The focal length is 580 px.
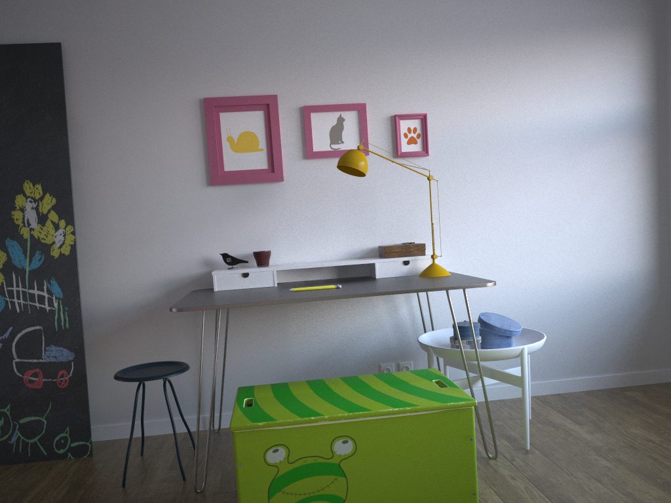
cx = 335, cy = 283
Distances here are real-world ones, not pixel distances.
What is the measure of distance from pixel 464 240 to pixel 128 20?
6.77 feet

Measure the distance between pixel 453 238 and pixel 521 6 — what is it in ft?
4.21

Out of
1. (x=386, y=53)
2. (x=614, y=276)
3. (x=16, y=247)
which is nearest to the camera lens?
(x=16, y=247)

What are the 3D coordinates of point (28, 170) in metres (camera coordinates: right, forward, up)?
(-1.48, 2.80, 0.55)

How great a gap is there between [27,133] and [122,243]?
2.22 feet

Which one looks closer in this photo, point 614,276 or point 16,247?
point 16,247

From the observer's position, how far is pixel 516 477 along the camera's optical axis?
2274 millimetres

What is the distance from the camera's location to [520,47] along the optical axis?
3.11 meters

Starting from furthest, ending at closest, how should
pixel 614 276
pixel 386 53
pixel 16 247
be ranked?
pixel 614 276
pixel 386 53
pixel 16 247

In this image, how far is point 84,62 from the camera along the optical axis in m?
2.88

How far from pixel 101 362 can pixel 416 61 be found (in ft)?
7.48

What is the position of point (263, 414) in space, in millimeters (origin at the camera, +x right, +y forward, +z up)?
(-241, 1929, -435)

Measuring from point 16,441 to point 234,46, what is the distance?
2.22 m

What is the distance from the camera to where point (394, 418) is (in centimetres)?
190

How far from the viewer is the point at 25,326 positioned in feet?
9.16

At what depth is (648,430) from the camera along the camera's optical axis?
2.66m

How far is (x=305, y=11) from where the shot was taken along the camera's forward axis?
2975 mm

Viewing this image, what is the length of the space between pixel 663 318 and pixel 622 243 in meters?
0.51

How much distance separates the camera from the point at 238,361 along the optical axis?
122 inches

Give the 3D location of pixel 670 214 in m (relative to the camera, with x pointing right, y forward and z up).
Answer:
(1.89, 3.28, 0.39)

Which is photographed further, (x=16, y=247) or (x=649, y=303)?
(x=649, y=303)

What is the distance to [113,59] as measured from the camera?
2892 mm

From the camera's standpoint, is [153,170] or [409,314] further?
[409,314]
